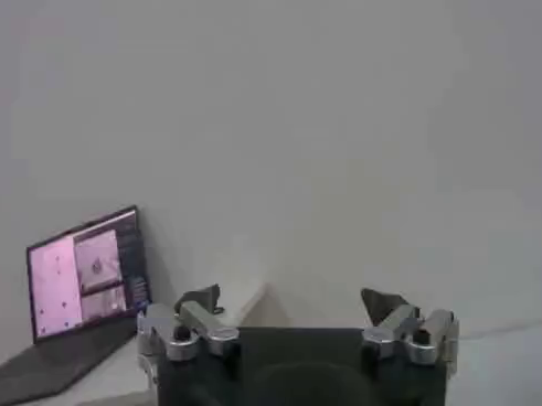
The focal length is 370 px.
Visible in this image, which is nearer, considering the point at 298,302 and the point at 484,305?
the point at 484,305

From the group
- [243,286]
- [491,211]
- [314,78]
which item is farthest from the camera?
[243,286]

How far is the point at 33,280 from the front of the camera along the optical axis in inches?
36.83

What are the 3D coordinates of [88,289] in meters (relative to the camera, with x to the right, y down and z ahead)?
(-0.430, 0.204, 0.857)

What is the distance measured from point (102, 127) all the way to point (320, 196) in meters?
0.551

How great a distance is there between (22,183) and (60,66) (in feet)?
1.068

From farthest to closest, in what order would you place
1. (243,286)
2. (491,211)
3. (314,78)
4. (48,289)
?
(48,289), (243,286), (314,78), (491,211)

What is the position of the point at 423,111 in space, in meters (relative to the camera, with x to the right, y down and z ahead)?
(0.271, -0.162, 0.643)

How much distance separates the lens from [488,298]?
64.6 centimetres

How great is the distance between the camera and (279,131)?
2.407 feet

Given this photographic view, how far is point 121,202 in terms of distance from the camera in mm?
871

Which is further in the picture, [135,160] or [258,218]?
[135,160]

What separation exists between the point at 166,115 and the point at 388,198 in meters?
0.508

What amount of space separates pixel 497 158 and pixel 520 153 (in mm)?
34

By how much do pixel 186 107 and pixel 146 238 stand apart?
318mm

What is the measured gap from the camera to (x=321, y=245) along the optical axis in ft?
2.400

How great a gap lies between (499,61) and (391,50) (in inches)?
6.89

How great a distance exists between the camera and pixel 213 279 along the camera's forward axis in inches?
32.08

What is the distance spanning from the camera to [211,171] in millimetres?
791

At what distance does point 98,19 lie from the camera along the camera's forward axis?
84.3cm

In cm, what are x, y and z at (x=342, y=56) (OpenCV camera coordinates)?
(13.4, -27.3, 67.7)

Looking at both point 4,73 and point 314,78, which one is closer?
point 314,78

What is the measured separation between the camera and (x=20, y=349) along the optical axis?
102.3 cm
